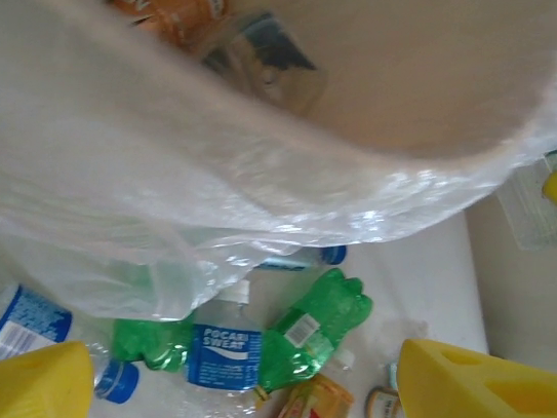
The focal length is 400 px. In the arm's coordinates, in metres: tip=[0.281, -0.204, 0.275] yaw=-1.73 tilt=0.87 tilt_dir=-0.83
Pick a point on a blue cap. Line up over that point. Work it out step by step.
Blue cap: at (119, 380)
Going straight down, the gripper lands at: (55, 319)
Error right in the image ~ 0.049 m
Error up in the image ~ -0.046 m
Image right, in the arm's axes = (cos(yaw), sin(yaw)) = (cos(-1.73), sin(-1.73)) = (-0.159, -0.987)
Image up, in the arm's axes = (-sin(yaw), cos(yaw)) = (0.987, -0.159)
Move = error right * image right + error up * image up = 0.049 * (-0.159, -0.987) + (-0.046) * (0.987, -0.159) = (-0.053, -0.041) m
Goal = tip + move = (0.281, -0.204) + (-0.053, -0.041) = (0.228, -0.245) m
Length of the move = sqrt((-0.053)**2 + (-0.041)**2) = 0.067 m
Lined up before moving (within 0.02 m)? 0.067 >= 0.02, so no
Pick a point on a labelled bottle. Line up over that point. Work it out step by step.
Labelled bottle: at (222, 380)
Going straight down, the gripper lands at: (55, 319)
Error right in the image ~ 0.123 m
Error up in the image ~ -0.051 m
Image right, in the arm's axes = (cos(yaw), sin(yaw)) = (cos(-1.73), sin(-1.73)) = (-0.159, -0.987)
Image up, in the arm's axes = (-sin(yaw), cos(yaw)) = (0.987, -0.159)
Move = error right * image right + error up * image up = 0.123 * (-0.159, -0.987) + (-0.051) * (0.987, -0.159) = (-0.070, -0.113) m
Goal = tip + move = (0.281, -0.204) + (-0.070, -0.113) = (0.211, -0.317) m
Length of the move = sqrt((-0.070)**2 + (-0.113)**2) = 0.133 m
Lined up before moving (within 0.02 m)? 0.133 >= 0.02, so no
